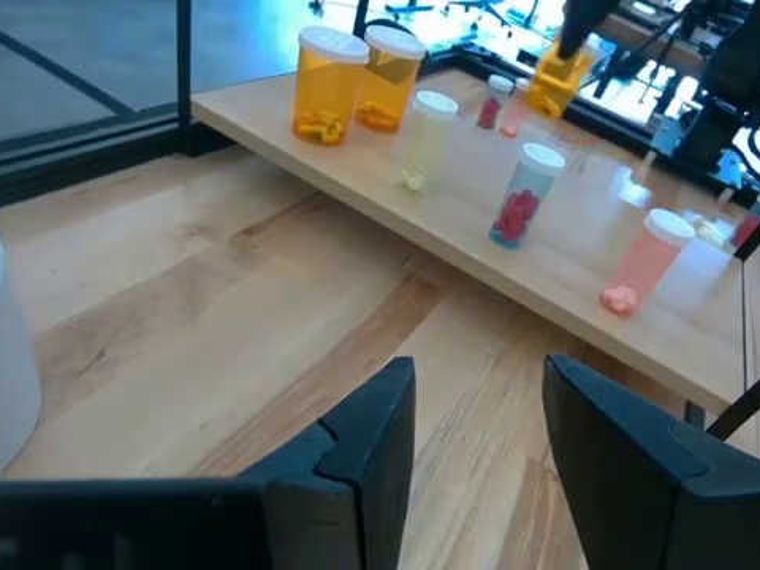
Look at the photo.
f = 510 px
If this photo were rotated 180 degrees, which would then sit nearer the top edge, the pink bottle at 668,231 or the white cap at 323,40?
the pink bottle

If this photo is mirrored horizontally, which side of the pink bottle at 668,231 will the white cap at 323,40 be on, left or right?
right

Does the pink bottle at 668,231 fall inside the right half of the frame?
yes

